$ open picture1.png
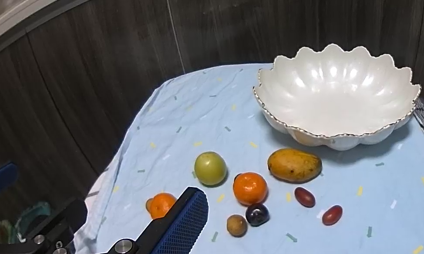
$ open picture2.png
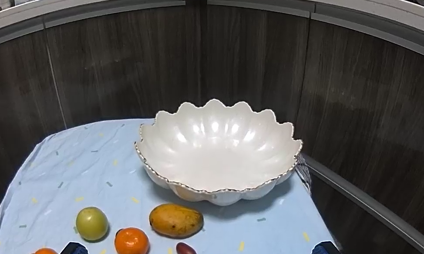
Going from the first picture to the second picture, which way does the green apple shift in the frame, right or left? left
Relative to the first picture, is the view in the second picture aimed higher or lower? higher
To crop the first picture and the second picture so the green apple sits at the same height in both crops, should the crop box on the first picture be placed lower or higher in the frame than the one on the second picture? higher
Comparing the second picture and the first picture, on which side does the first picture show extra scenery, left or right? left
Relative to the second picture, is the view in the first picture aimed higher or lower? lower
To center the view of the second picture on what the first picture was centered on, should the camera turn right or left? left
